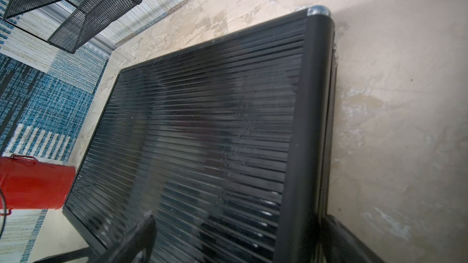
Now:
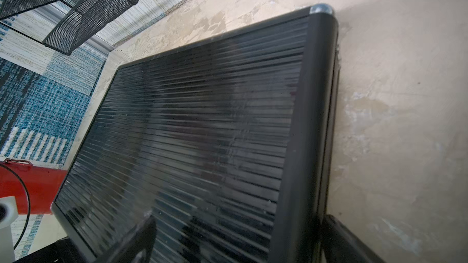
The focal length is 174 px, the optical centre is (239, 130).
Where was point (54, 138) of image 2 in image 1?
[58, 135]
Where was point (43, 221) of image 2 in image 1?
[47, 216]
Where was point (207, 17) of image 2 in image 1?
[209, 16]
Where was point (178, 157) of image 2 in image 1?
[182, 150]
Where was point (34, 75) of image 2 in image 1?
[39, 73]
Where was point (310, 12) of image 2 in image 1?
[308, 14]
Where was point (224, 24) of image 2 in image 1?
[226, 23]
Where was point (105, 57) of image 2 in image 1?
[108, 56]
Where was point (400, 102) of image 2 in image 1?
[394, 98]
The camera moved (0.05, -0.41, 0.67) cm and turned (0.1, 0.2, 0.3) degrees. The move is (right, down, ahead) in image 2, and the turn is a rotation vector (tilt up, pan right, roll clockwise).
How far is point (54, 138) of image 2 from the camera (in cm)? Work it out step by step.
In image 1: (58, 135)
Lens distortion: small
Corrected for the turn = (58, 135) rotated by (-0.1, -0.2, -0.3) degrees = (57, 136)
Shift in x = 57 - 54 = 3 px, too small to triangulate
Depth by eye: about 49.5 cm
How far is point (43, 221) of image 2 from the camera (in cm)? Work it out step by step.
In image 1: (47, 216)
Lens distortion: small, but non-square pixels can throw off triangulation
Depth by eye: about 40.7 cm
